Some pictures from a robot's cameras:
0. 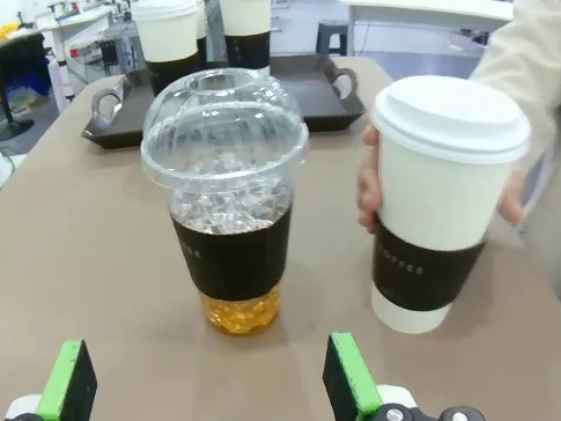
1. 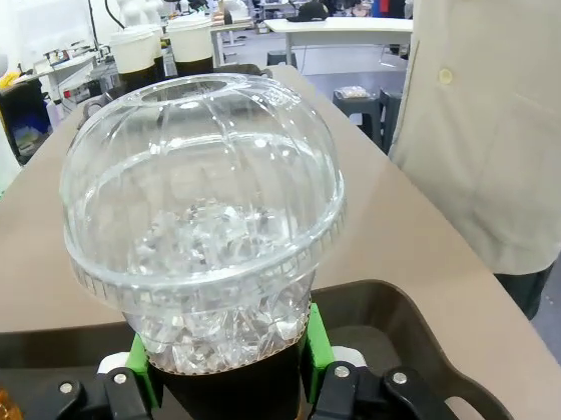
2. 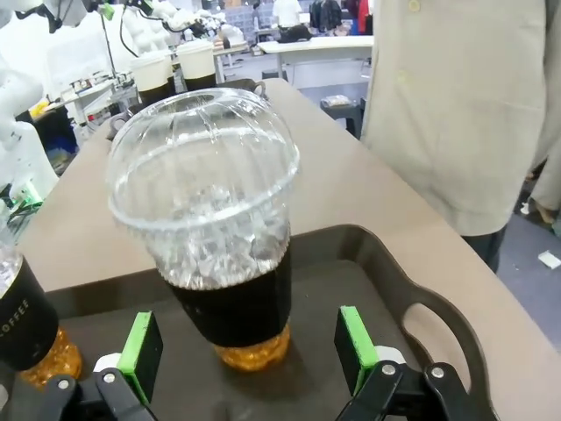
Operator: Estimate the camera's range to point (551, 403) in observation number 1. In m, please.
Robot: 0.172 meters.
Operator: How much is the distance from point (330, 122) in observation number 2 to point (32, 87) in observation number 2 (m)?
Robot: 0.851 meters.
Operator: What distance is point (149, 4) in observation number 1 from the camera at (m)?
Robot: 2.205 meters.
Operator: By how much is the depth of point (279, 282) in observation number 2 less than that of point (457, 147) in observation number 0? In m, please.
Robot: 0.028 meters.
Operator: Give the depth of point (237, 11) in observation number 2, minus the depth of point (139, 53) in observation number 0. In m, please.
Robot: 2.918 meters.
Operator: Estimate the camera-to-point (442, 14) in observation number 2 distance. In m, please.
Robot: 0.313 meters.
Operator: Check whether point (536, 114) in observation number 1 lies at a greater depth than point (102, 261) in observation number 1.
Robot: Yes.
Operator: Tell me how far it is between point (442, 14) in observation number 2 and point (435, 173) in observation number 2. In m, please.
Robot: 0.238 meters.
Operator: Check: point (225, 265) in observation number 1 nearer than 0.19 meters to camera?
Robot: Yes.
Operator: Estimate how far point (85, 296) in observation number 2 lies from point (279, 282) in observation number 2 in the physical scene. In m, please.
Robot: 0.220 meters.
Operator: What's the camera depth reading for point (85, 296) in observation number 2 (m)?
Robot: 0.262 meters.
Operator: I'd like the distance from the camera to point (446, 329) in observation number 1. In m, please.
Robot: 0.242 meters.
